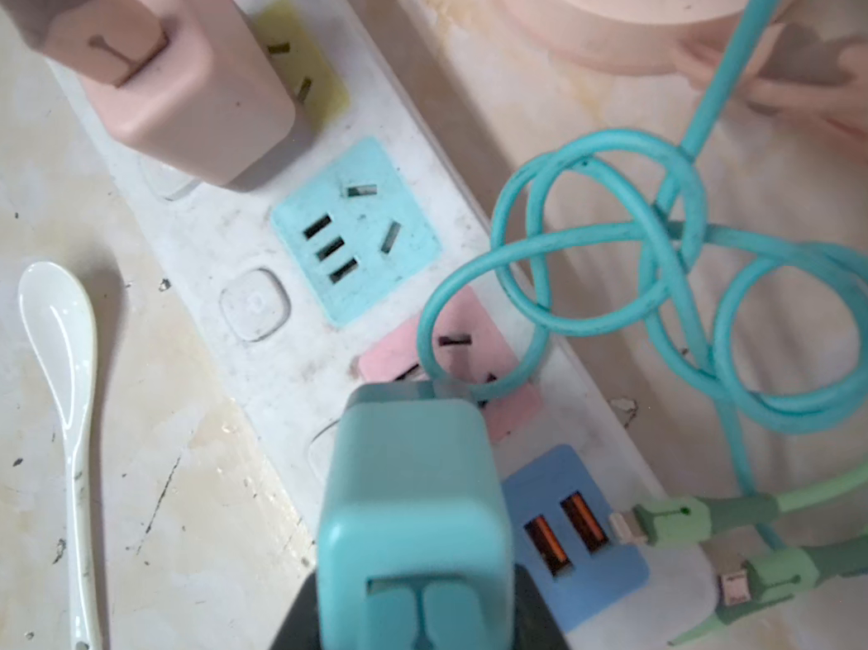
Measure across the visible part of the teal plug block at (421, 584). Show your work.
True size ~ 2.5 cm
Edge pixels: (317, 584), (512, 584)
Apparent size = 512 - 317 = 195 px
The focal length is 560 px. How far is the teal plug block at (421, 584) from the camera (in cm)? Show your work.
Depth = focal length * true size / apparent size = 560 * 2.5 / 195 = 7.2 cm
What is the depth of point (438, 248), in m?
0.135
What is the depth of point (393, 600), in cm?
6.9
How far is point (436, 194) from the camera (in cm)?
13.6
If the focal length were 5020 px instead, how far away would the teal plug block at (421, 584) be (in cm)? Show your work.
Depth = focal length * true size / apparent size = 5020 * 2.5 / 195 = 64.4 cm
